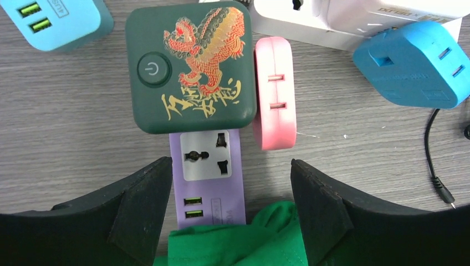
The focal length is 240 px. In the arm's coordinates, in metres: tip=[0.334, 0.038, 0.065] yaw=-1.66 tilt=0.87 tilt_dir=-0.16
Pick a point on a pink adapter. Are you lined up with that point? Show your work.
Pink adapter: pixel (274, 100)
Going straight down, the gripper lands at: (229, 159)
Error right in the image ≈ 0.017 m
Error up in the image ≈ 0.034 m
Image right, in the arm's axes = (cos(yaw), sin(yaw)) = (cos(-1.66), sin(-1.66)) = (-0.089, -0.996)
Image up, in the arm's axes = (-sin(yaw), cos(yaw)) = (0.996, -0.089)
Move = error right · image right + error up · image up = 0.017 · (-0.089, -0.996) + 0.034 · (0.996, -0.089) = (0.032, -0.020) m
New position = tip + move = (0.334, 0.038) + (0.032, -0.020) = (0.366, 0.018) m
Length of the move = √(0.032² + (-0.020)²) = 0.038 m
Lined up (within 0.02 m)? 0.038 ≥ 0.02, so no
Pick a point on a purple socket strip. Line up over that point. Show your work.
Purple socket strip: pixel (208, 183)
Going straight down, the gripper lands at: (229, 159)
Error right in the image ≈ -0.015 m
Error up in the image ≈ -0.016 m
Image right, in the arm's axes = (cos(yaw), sin(yaw)) = (cos(-1.66), sin(-1.66)) = (-0.089, -0.996)
Image up, in the arm's axes = (-sin(yaw), cos(yaw)) = (0.996, -0.089)
Move = error right · image right + error up · image up = -0.015 · (-0.089, -0.996) + (-0.016) · (0.996, -0.089) = (-0.015, 0.016) m
New position = tip + move = (0.334, 0.038) + (-0.015, 0.016) = (0.319, 0.054) m
Length of the move = √((-0.015)² + 0.016²) = 0.022 m
Lined up already (within 0.02 m)? 0.022 ≥ 0.02, so no
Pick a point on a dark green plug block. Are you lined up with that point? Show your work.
Dark green plug block: pixel (191, 66)
Going straight down, the gripper lands at: (229, 159)
Error right in the image ≈ -0.020 m
Error up in the image ≈ 0.047 m
Image right, in the arm's axes = (cos(yaw), sin(yaw)) = (cos(-1.66), sin(-1.66)) = (-0.089, -0.996)
Image up, in the arm's axes = (-sin(yaw), cos(yaw)) = (0.996, -0.089)
Move = error right · image right + error up · image up = -0.020 · (-0.089, -0.996) + 0.047 · (0.996, -0.089) = (0.049, 0.016) m
New position = tip + move = (0.334, 0.038) + (0.049, 0.016) = (0.383, 0.054) m
Length of the move = √(0.049² + 0.016²) = 0.052 m
Lined up (within 0.02 m)? 0.052 ≥ 0.02, so no
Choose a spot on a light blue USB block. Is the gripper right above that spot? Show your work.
Light blue USB block: pixel (55, 19)
Going straight down, the gripper lands at: (229, 159)
Error right in the image ≈ -0.111 m
Error up in the image ≈ 0.091 m
Image right, in the arm's axes = (cos(yaw), sin(yaw)) = (cos(-1.66), sin(-1.66)) = (-0.089, -0.996)
Image up, in the arm's axes = (-sin(yaw), cos(yaw)) = (0.996, -0.089)
Move = error right · image right + error up · image up = -0.111 · (-0.089, -0.996) + 0.091 · (0.996, -0.089) = (0.101, 0.102) m
New position = tip + move = (0.334, 0.038) + (0.101, 0.102) = (0.435, 0.140) m
Length of the move = √(0.101² + 0.102²) = 0.144 m
Lined up (within 0.02 m)? 0.144 ≥ 0.02, so no
